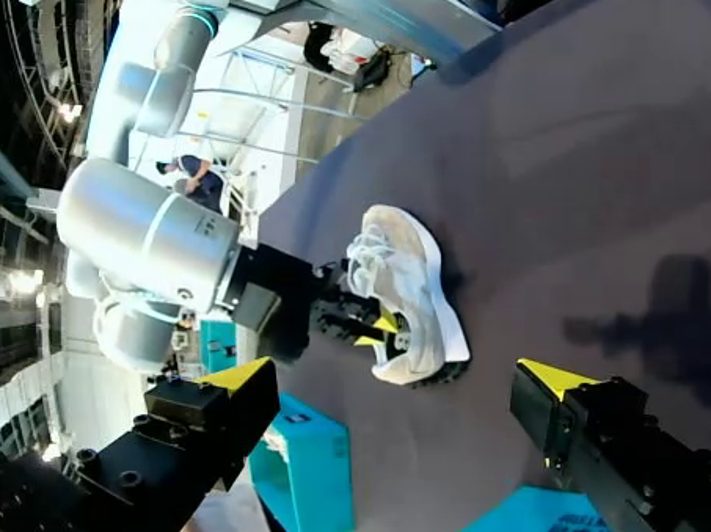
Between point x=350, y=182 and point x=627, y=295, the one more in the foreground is point x=627, y=295.
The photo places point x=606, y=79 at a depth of 254 mm.
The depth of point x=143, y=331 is 335 mm.
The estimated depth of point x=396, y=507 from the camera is 502 mm.
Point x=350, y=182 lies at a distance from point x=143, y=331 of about 517 mm.
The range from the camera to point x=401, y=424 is 513 mm.
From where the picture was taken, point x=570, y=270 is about 304 mm away.
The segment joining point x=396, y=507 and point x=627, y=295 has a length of 534 mm.
